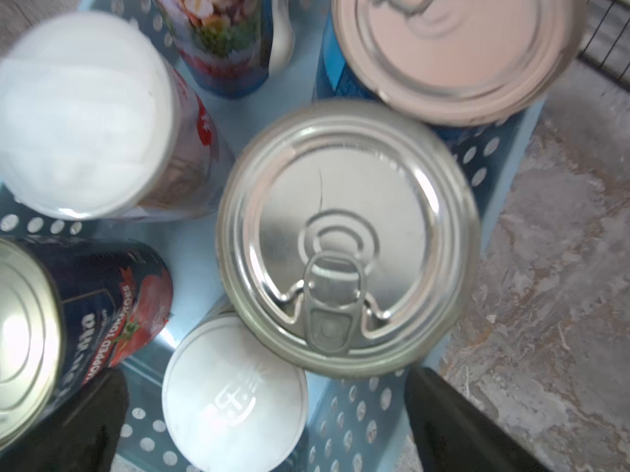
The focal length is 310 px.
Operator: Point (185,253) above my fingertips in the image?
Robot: Yes.
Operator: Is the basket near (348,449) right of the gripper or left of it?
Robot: Right.
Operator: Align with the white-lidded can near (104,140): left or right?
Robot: Left.
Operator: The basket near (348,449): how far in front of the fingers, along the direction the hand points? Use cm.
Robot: 2.2 cm.
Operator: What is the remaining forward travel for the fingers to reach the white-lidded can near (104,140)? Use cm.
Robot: 3.8 cm.
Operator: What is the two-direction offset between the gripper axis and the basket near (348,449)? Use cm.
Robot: 3.7 cm right, 7.5 cm down.
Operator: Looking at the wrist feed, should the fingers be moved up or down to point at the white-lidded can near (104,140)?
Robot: Up.
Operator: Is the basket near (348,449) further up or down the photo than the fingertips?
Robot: Down.
